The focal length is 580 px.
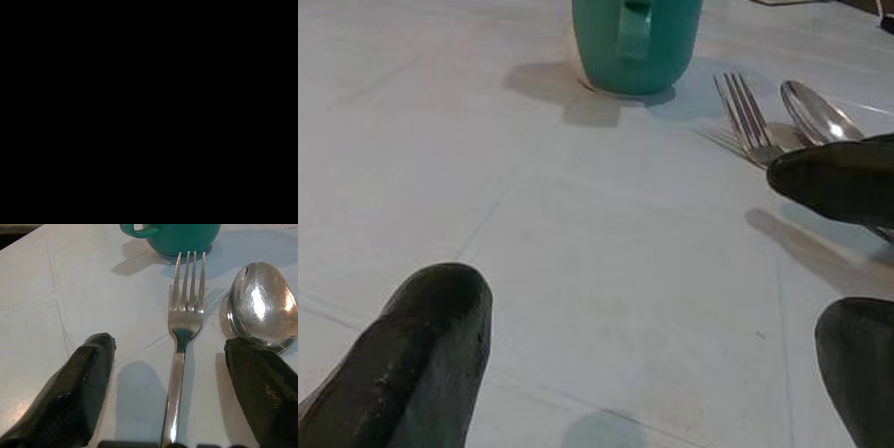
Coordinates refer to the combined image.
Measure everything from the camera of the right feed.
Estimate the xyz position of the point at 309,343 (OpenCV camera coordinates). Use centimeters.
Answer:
(-7.6, 3.2, 15.5)

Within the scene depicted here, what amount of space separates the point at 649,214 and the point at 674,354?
3.07 inches

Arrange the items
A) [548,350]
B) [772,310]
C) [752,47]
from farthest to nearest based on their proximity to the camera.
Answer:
[752,47] → [772,310] → [548,350]

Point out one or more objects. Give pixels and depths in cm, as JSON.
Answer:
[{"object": "mug", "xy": [635, 7], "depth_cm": 28.9}]

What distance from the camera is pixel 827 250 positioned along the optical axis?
8.73 inches

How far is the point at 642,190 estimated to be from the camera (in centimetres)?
24.8

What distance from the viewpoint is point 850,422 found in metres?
0.092

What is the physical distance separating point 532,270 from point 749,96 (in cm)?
19.1

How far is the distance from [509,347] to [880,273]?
0.141m

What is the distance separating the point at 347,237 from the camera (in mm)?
198

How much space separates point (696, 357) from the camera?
165mm

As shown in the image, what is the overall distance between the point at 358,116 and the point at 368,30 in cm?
15.1

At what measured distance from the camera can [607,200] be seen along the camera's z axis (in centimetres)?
23.8

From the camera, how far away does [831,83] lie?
1.374ft

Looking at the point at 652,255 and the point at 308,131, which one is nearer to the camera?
the point at 652,255

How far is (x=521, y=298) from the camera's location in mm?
179

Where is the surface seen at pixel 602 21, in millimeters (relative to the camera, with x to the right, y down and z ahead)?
(4, -103, 306)

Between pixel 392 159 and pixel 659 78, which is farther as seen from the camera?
pixel 659 78
